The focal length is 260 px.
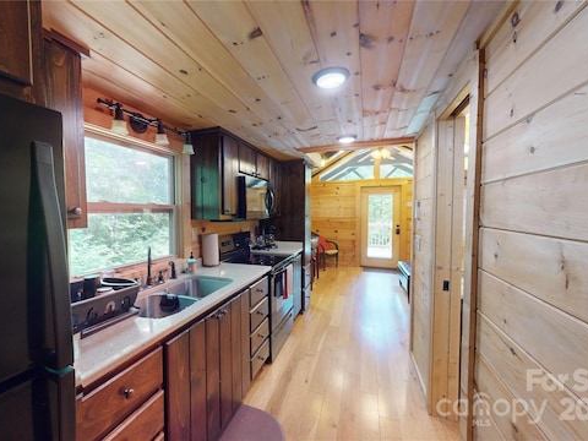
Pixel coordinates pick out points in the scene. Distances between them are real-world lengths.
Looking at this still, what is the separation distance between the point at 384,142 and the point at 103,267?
2.89m

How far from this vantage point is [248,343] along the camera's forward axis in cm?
205

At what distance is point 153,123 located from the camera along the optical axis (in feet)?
5.90

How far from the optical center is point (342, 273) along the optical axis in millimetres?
6177

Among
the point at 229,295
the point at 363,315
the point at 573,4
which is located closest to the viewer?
the point at 573,4

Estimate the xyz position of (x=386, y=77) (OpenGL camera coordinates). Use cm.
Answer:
(51, 82, -158)

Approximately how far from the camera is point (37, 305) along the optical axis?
0.53m

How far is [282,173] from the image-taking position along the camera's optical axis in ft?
13.7

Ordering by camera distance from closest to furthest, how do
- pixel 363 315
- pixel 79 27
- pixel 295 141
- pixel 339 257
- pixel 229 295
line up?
pixel 79 27
pixel 229 295
pixel 295 141
pixel 363 315
pixel 339 257

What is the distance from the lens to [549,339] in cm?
82

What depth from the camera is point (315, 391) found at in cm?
222

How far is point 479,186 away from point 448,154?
0.81 meters

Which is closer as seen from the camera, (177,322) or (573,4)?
(573,4)

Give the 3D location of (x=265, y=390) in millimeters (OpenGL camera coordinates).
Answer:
(-273, -1443, -2182)

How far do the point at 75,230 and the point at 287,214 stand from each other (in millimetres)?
3049

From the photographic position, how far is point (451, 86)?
1661 millimetres

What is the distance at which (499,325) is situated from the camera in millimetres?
1083

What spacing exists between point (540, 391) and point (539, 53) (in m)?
0.98

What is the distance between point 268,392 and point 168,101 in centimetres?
242

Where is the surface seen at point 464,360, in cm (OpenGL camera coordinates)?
(77, -65, -132)

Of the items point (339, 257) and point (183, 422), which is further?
point (339, 257)

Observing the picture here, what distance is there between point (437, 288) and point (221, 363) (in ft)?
5.20

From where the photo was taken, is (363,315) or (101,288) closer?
(101,288)
